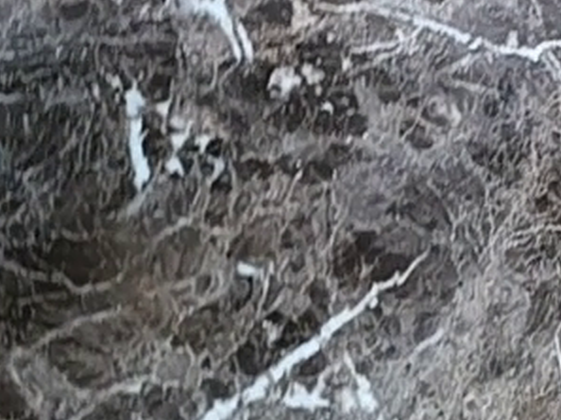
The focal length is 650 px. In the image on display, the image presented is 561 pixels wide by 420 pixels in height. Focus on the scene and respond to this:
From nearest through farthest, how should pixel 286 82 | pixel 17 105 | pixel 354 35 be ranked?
1. pixel 17 105
2. pixel 286 82
3. pixel 354 35

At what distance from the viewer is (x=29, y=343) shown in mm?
209

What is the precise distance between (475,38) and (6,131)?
9.53 inches

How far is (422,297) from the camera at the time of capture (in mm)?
284

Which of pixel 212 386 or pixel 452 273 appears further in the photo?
pixel 452 273

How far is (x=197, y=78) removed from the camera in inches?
10.12

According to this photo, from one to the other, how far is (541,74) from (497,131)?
0.060 meters

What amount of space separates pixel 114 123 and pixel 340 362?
0.131 meters

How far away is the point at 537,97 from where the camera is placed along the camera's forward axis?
1.136 feet

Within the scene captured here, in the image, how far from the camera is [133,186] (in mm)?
237

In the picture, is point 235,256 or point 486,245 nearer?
point 235,256

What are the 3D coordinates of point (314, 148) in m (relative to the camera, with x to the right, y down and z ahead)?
(0.015, -0.026, 0.274)

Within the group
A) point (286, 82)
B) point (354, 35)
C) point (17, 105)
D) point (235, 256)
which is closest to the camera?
point (17, 105)

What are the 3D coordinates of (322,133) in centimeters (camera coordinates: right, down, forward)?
(1.8, -3.2, 27.7)

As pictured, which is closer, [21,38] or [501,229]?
[21,38]

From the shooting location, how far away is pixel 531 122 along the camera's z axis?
339mm

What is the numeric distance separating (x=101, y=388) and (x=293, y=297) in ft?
0.274

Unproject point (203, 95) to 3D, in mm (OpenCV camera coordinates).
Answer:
(-30, -46, 256)

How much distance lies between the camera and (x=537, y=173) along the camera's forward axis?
1.095 feet

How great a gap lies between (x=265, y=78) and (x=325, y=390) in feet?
0.428

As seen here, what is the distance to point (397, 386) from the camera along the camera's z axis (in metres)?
0.270

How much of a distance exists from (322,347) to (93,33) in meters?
0.154

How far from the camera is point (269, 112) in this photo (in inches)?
10.54
